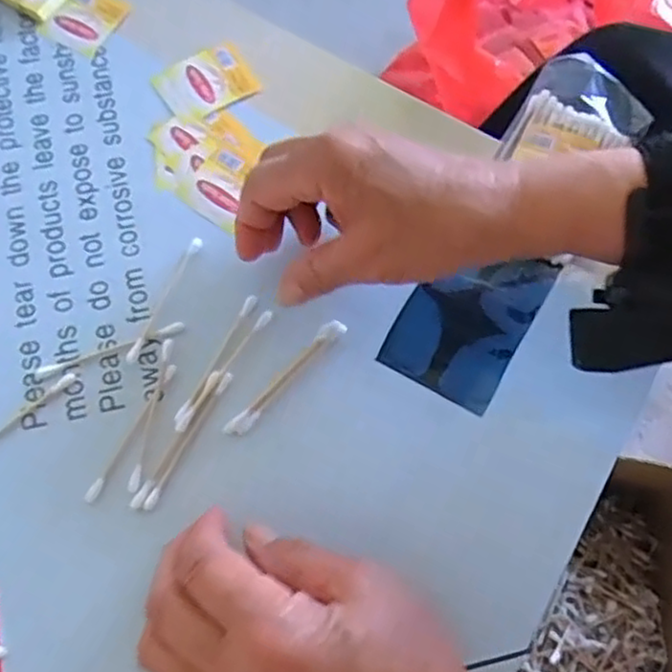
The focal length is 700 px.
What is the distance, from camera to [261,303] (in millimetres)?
355

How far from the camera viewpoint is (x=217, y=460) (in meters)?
0.33

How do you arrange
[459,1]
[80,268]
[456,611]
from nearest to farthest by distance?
1. [456,611]
2. [80,268]
3. [459,1]

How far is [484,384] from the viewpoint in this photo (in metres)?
0.35

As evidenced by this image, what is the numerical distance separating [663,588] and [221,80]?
1.960ft

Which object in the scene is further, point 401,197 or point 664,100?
point 664,100

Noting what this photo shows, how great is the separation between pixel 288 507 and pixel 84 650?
0.11m

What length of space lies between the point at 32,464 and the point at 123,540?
2.23 inches

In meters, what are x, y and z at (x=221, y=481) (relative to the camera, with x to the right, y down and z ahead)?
(-0.053, 0.068, 0.326)

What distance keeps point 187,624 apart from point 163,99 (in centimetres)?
27.9

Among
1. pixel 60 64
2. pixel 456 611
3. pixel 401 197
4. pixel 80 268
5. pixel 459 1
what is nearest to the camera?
pixel 401 197

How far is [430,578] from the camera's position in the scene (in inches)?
12.66

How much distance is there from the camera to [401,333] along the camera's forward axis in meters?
0.36

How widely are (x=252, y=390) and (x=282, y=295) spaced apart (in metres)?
0.05

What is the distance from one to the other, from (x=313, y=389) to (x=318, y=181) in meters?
0.10

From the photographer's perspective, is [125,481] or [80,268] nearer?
[125,481]

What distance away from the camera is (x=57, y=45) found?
1.331 feet

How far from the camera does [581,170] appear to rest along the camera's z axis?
27.1 centimetres

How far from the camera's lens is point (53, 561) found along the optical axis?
314 millimetres

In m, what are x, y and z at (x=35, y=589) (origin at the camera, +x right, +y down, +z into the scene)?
(-0.133, 0.112, 0.310)

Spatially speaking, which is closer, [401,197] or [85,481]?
[401,197]

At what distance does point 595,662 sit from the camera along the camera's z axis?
0.63 m

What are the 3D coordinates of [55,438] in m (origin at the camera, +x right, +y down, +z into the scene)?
(-0.133, 0.049, 0.331)
